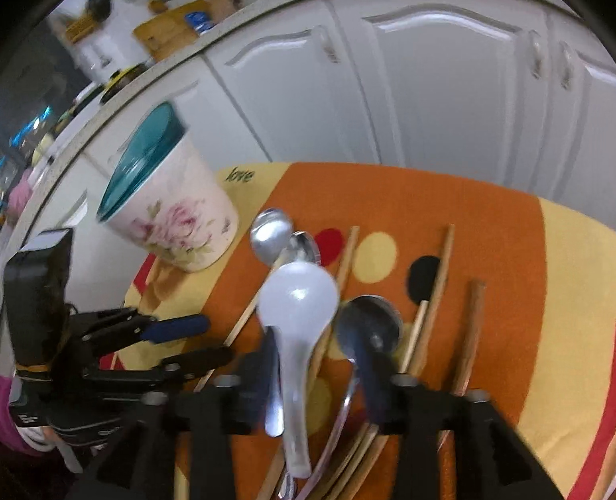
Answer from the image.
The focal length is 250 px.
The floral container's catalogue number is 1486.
Depth comparison between the surface at (349, 212) and the surface at (150, 89): which is farther?
the surface at (150, 89)
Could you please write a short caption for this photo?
A robotic gripper reaches over spoons and wooden sticks on a colourful orange and yellow surface in a kitchen.
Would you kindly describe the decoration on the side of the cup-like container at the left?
It has a pink floral design on a pale background.
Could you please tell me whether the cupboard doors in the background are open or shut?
Shut
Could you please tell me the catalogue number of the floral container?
1486
Find the depth of the surface at (283, 408).
about 0.117 metres
Where along the depth axis is the surface at (380, 323), counting from the camera?
about 0.123 metres
How big is the depth gap between the white spoon at (297, 302) and the small metal spoon at (369, 324)?
about 0.035 metres
